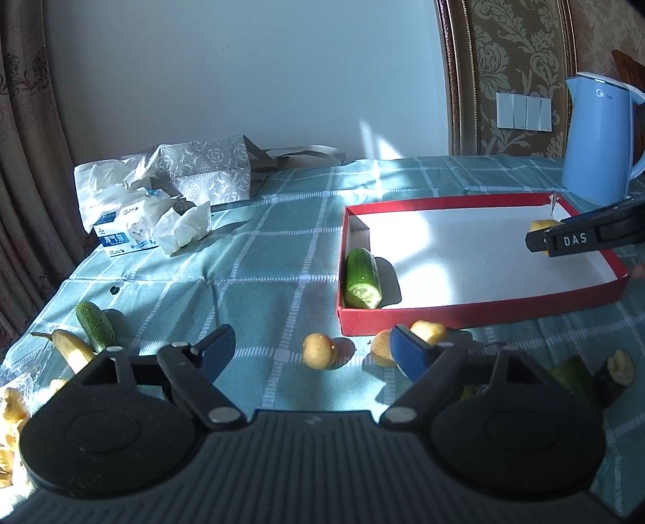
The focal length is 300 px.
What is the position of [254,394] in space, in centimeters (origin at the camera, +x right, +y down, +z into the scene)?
(-4.5, 10.7, 21.2)

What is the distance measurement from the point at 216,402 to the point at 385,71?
0.759 m

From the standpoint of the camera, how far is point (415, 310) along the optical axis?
0.217 metres

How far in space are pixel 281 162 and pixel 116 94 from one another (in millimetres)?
647

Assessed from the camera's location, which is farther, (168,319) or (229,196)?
(229,196)

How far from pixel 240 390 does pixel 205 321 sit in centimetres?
10.1

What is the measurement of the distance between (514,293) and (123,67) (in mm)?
1083

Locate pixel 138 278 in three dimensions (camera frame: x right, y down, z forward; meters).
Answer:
(-0.255, 0.033, 0.385)

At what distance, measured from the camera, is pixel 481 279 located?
27.0 centimetres

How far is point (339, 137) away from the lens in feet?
2.454

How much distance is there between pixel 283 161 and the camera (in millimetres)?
629

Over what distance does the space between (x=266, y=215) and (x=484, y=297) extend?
1.116ft

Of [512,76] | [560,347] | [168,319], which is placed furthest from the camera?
[512,76]

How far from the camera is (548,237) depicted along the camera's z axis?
6.87 inches

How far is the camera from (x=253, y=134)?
2.496ft

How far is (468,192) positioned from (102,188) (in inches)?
24.69

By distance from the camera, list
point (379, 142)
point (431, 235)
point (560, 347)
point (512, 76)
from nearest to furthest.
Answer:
point (560, 347) → point (431, 235) → point (512, 76) → point (379, 142)

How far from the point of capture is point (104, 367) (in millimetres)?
75

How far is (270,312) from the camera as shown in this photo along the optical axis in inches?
11.28

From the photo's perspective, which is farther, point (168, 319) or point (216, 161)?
point (216, 161)

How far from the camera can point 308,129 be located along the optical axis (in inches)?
29.15

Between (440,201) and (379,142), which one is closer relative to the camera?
(440,201)

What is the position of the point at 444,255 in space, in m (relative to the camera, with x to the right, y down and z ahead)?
(0.147, -0.001, 0.312)
